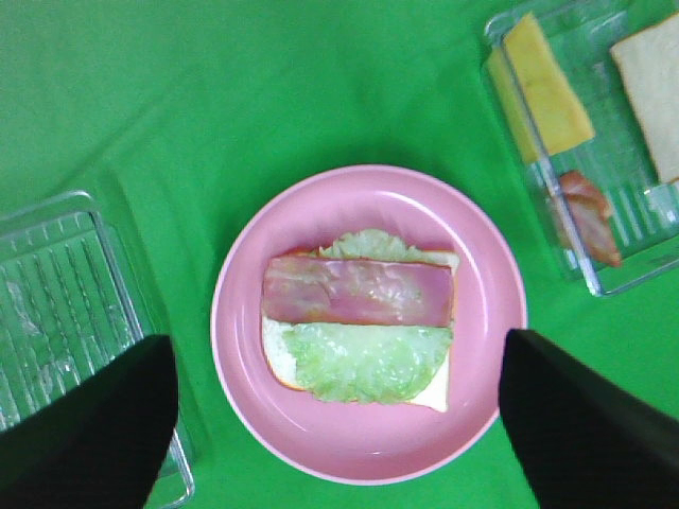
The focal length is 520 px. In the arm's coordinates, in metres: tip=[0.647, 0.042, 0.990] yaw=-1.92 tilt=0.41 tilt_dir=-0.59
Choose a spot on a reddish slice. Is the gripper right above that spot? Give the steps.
Reddish slice: pixel (366, 292)
Going straight down, the gripper lands at: (293, 291)
Gap right in the image ≈ 0.048 m
Gap up in the image ≈ 0.000 m
Image right, in the arm's axes = (cos(yaw), sin(yaw)) = (cos(-1.92), sin(-1.92)) = (-0.342, -0.940)
Image up, in the arm's axes = (-sin(yaw), cos(yaw)) = (0.940, -0.342)
Move = gap right * image right + gap up * image up = 0.048 * (-0.342, -0.940) + 0.000 * (0.940, -0.342) = (-0.016, -0.045) m
Goal = tip + move = (0.647, 0.042) + (-0.016, -0.045) = (0.631, -0.003) m
Length of the move = sqrt((-0.016)^2 + (-0.045)^2) = 0.048 m
Lined up (within 0.02 m)? 0.048 >= 0.02, so no
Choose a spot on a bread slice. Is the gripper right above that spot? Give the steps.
Bread slice: pixel (647, 57)
Going straight down, the gripper lands at: (293, 291)
Gap right in the image ≈ 0.243 m
Gap up in the image ≈ 0.166 m
Image right, in the arm's axes = (cos(yaw), sin(yaw)) = (cos(-1.92), sin(-1.92)) = (-0.342, -0.940)
Image up, in the arm's axes = (-sin(yaw), cos(yaw)) = (0.940, -0.342)
Move = gap right * image right + gap up * image up = 0.243 * (-0.342, -0.940) + 0.166 * (0.940, -0.342) = (0.073, -0.285) m
Goal = tip + move = (0.647, 0.042) + (0.073, -0.285) = (0.720, -0.243) m
Length of the move = sqrt(0.073^2 + (-0.285)^2) = 0.294 m
Lined up (within 0.02 m)? 0.294 >= 0.02, so no
